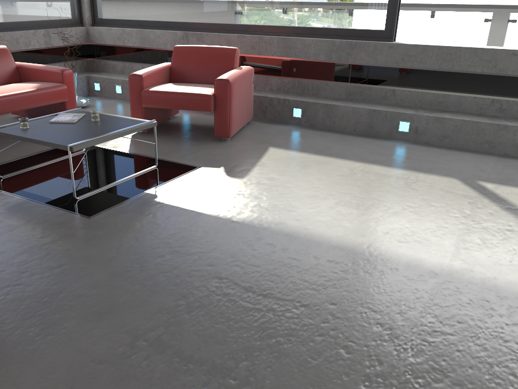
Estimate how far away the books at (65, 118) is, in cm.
467.1
